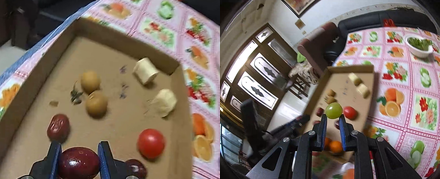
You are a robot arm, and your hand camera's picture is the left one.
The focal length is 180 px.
The distance from the camera to the shared cardboard tray at (19, 96) is 0.165 m.
The estimated depth of pixel (195, 144) from the camera is 0.248 m.
The estimated depth of pixel (113, 166) from the camera is 0.089 m.
The camera sees the desk at (216, 33) at a depth of 0.502 m.
